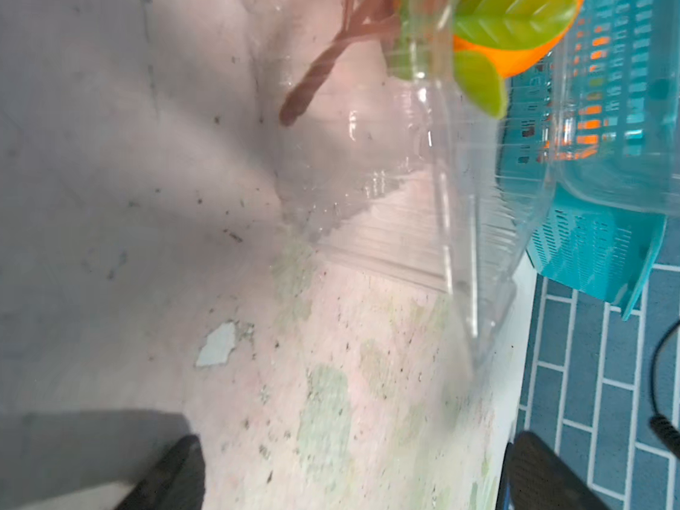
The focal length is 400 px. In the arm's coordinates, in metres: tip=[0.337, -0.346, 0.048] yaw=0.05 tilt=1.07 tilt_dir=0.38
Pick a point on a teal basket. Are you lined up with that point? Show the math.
Teal basket: pixel (589, 126)
Going straight down, the gripper lands at: (253, 391)
Gap right in the picture ≈ 0.253 m
Gap up in the picture ≈ 0.065 m
Picture right, in the arm's axes = (cos(yaw), sin(yaw)) = (cos(0.05), sin(0.05)) = (0.999, 0.050)
Picture up, in the arm's axes = (-sin(yaw), cos(yaw)) = (-0.050, 0.999)
Move = gap right * picture right + gap up * picture up = 0.253 * (0.999, 0.050) + 0.065 * (-0.050, 0.999) = (0.249, 0.078) m
New position = tip + move = (0.337, -0.346) + (0.249, 0.078) = (0.586, -0.268) m
Distance to move = sqrt(0.249^2 + 0.078^2) = 0.261 m
Lined up (within 0.02 m)? 0.261 >= 0.02, so no
